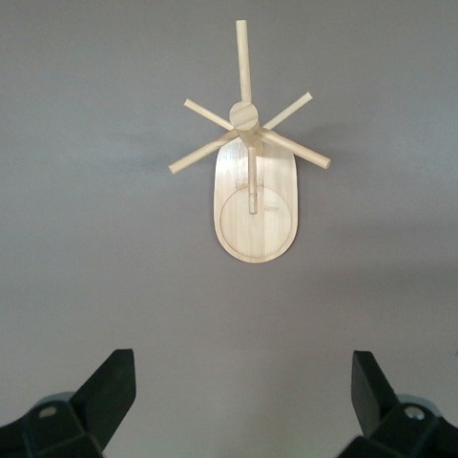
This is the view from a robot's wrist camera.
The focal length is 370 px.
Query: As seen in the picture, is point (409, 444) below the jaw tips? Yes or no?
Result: Yes.
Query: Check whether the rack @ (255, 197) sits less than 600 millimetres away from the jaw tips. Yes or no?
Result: Yes.
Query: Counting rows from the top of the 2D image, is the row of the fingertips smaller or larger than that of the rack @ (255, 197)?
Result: Larger.
